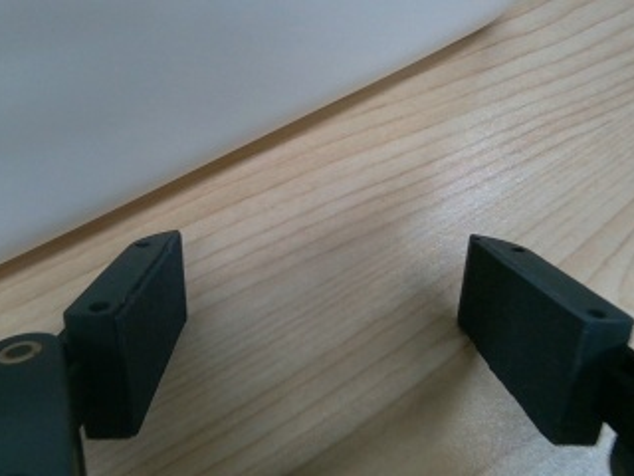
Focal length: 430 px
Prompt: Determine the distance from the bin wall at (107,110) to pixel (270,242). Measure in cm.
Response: around 5.2 cm

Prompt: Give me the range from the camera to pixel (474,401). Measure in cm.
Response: around 10.1 cm

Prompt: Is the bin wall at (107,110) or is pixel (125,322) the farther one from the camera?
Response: the bin wall at (107,110)

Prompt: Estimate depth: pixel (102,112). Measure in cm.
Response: around 9.1 cm

